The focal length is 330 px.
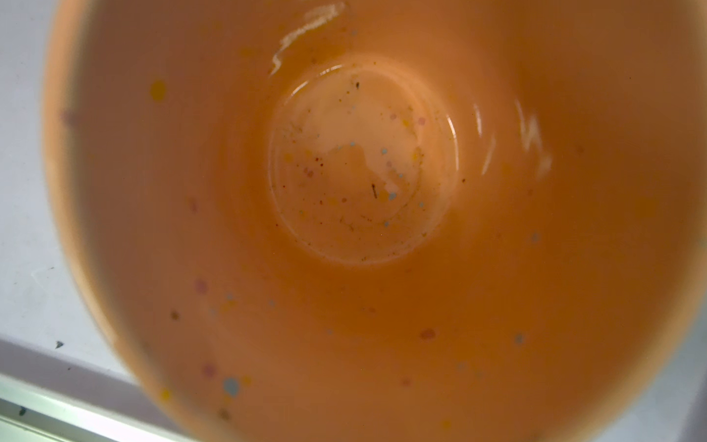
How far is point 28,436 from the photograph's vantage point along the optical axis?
153 mm

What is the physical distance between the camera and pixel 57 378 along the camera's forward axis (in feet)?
0.45

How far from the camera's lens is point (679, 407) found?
15.2 centimetres

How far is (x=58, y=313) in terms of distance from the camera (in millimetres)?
140

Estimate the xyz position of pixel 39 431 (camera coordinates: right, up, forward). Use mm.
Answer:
(-146, -91, 154)

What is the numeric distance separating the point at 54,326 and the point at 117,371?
0.03 meters

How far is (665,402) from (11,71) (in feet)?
1.00

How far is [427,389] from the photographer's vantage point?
2.51 inches

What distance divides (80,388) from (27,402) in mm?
41

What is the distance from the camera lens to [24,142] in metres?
0.13

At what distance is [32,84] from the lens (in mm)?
127

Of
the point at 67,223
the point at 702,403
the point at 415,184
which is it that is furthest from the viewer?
the point at 702,403

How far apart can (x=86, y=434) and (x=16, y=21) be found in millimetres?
168

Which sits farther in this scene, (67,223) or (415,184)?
(415,184)

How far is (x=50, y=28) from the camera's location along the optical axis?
12.4cm

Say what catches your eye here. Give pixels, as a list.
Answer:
- orange cup (344, 173)

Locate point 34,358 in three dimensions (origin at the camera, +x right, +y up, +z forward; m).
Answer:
(-0.136, -0.055, 0.140)

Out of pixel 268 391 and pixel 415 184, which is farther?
pixel 415 184
